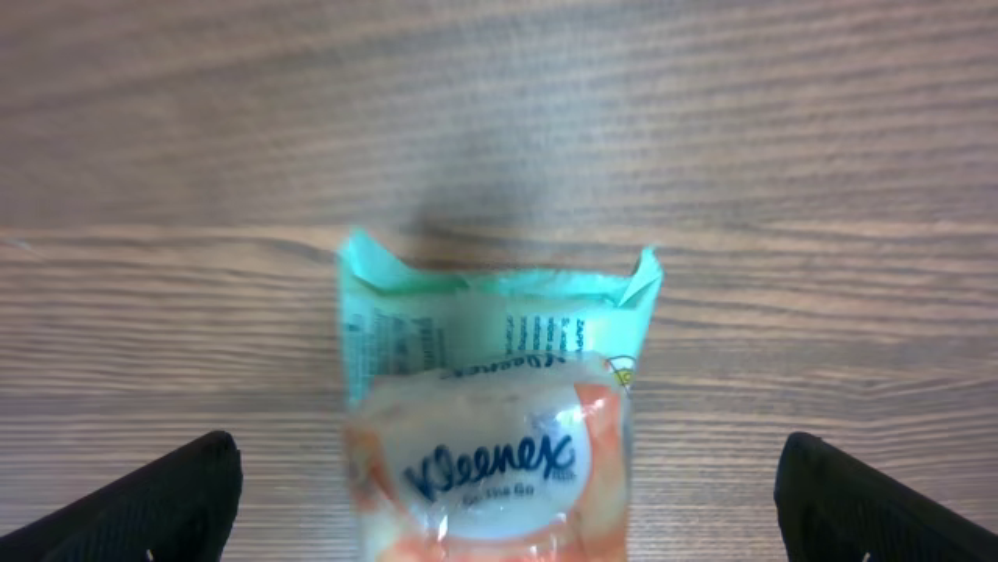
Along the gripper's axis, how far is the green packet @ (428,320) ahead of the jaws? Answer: 0.025m.
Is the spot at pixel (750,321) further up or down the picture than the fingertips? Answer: Up.
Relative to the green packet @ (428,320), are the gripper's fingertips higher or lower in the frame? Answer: Lower.
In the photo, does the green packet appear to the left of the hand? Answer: Yes.
